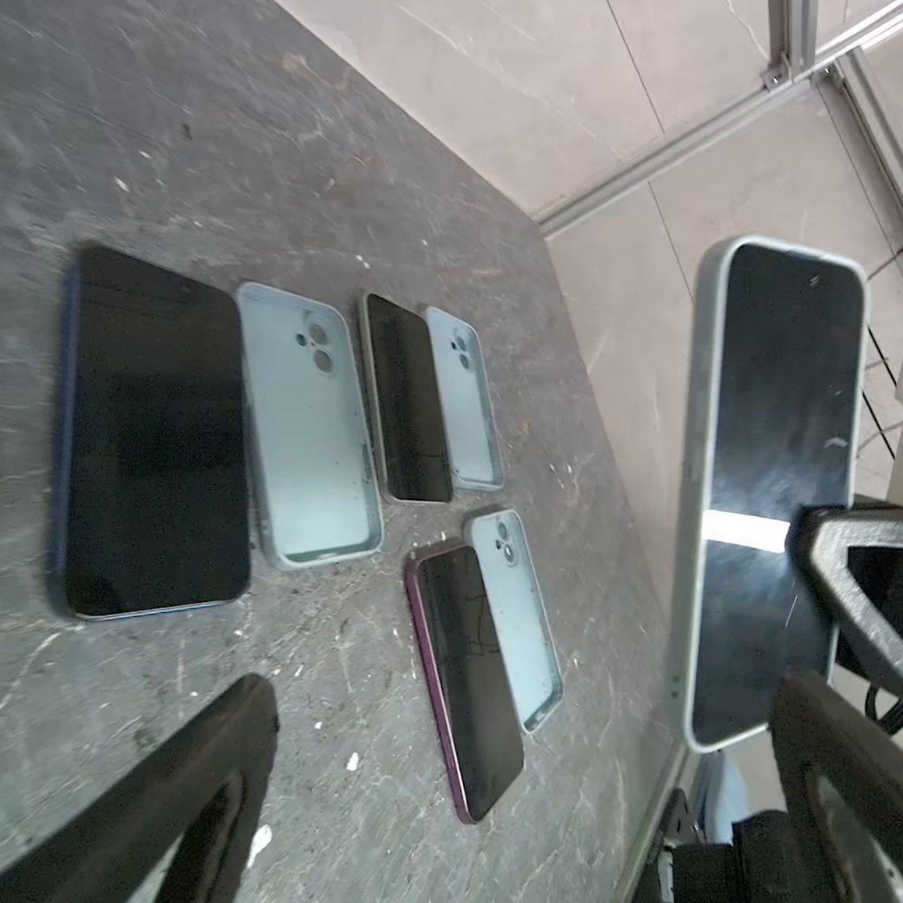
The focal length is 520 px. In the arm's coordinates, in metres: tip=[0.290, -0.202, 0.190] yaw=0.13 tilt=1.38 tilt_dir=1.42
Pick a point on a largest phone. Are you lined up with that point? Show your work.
Largest phone: at (156, 437)
Where the gripper would land, going straight down: (62, 823)
Gap right in the image ≈ -0.036 m (measured in the arm's xy plane; from this camera angle, the point appears right of the landing spot)
Gap up in the image ≈ 0.121 m
Image right, in the arm's axes = (cos(yaw), sin(yaw)) = (cos(0.13), sin(0.13)) = (0.992, 0.130)
Image up, in the arm's axes = (-sin(yaw), cos(yaw)) = (-0.130, 0.992)
Move = gap right × image right + gap up × image up = -0.036 × (0.992, 0.130) + 0.121 × (-0.130, 0.992) = (-0.051, 0.115) m
Target = tip + move = (0.290, -0.202) + (-0.051, 0.115) = (0.239, -0.087) m
Distance to move = √((-0.051)² + 0.115²) = 0.126 m
Lined up (within 0.02 m)? 0.126 ≥ 0.02, so no
